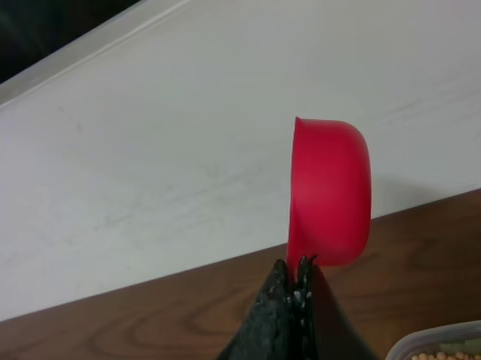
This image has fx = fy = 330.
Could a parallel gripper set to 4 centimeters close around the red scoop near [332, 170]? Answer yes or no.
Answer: yes
